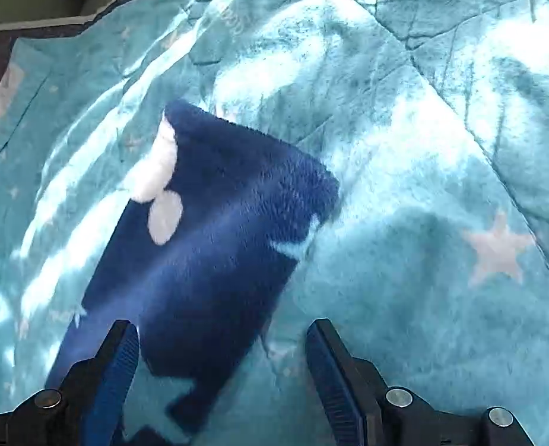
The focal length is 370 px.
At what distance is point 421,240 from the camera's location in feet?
0.32

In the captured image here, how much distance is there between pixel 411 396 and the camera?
7.4 cm

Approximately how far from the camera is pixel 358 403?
7.3 cm

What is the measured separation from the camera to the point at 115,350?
8.8 cm

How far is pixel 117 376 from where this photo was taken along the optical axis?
85 mm

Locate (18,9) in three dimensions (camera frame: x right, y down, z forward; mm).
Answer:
(-521, -465, 539)

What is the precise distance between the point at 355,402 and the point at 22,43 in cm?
68.9

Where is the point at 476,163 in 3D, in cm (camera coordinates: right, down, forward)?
(5.7, -1.7, 9.2)

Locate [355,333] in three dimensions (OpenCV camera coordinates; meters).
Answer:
(0.024, 0.031, 0.100)

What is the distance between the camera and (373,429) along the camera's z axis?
6.7 cm

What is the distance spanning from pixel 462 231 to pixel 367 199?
2.9 cm

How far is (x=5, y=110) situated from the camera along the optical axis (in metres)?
0.48

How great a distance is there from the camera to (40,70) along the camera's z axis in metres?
0.47

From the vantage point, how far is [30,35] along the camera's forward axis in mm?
477
